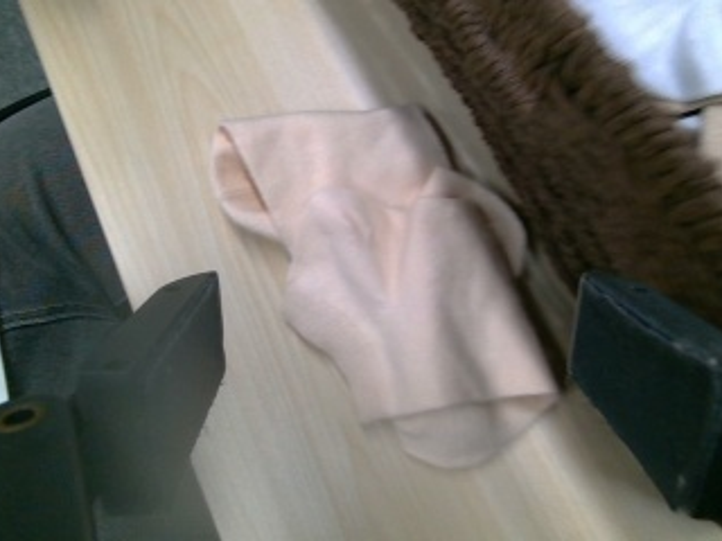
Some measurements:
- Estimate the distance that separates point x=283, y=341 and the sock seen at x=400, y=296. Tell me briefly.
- Point x=283, y=341 and the sock seen at x=400, y=296 sit about 55 mm from each other.
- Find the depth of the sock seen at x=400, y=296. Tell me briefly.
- From where the picture was taken, the sock seen at x=400, y=296 is about 210 mm away.
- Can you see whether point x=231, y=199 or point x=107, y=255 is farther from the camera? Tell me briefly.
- Looking at point x=231, y=199 and point x=107, y=255, the one further back is point x=107, y=255.
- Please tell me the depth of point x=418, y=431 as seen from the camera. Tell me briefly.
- The distance from the camera to point x=418, y=431 is 199 mm.
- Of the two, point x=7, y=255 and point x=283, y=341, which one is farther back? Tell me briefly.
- Out of point x=7, y=255 and point x=283, y=341, the one further from the camera is point x=7, y=255.
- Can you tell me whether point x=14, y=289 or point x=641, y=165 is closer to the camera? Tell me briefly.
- Depth-wise, of point x=14, y=289 and point x=641, y=165, the nearer is point x=641, y=165.
